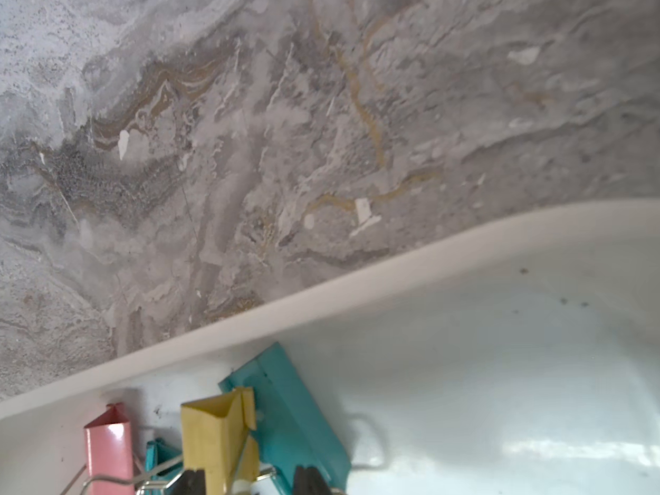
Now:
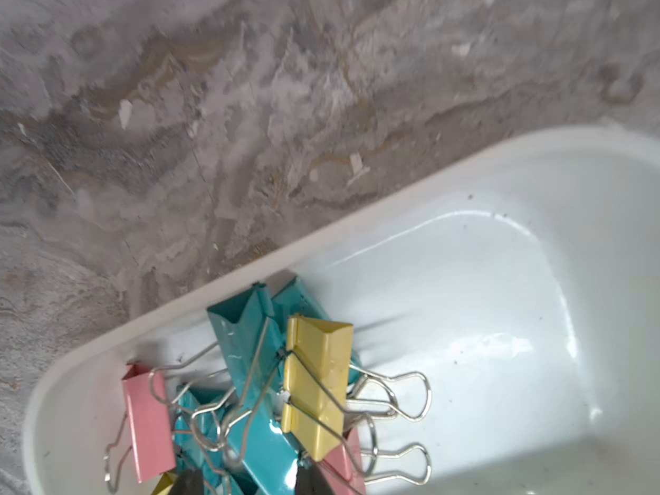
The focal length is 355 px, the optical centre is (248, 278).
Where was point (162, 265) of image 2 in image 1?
[148, 306]
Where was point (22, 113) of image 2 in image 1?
[43, 143]
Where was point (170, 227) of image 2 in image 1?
[157, 267]
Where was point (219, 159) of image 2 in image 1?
[207, 196]
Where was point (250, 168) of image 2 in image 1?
[238, 208]
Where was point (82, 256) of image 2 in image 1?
[81, 286]
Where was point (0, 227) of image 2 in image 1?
[23, 250]
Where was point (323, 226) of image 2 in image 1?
[317, 286]
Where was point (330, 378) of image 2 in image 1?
moved
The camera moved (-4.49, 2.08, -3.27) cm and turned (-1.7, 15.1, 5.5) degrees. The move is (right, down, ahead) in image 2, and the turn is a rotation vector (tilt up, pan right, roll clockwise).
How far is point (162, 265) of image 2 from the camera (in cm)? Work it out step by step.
Match in image 1: (148, 306)
Lens distortion: small
Corrected for the turn = (148, 306) rotated by (1.7, -15.1, -5.5) degrees = (40, 313)
Disparity in x = 40 − 162 = -122 px
Pixels from centre = 40 − 248 = -208 px
Depth = (focal length × move right − pixels from centre × move ahead) / disparity = (355 × (-4.49) − (-208) × (-3.27)) / (-122) = (-1593.95 − 680.16) / (-122) = -2274.11 / (-122) = 18.6 cm
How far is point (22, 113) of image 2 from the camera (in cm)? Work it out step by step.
Match in image 1: (43, 143)
Lens distortion: small, but non-square pixels can throw off triangulation
Depth by eye ≈ 18.7 cm
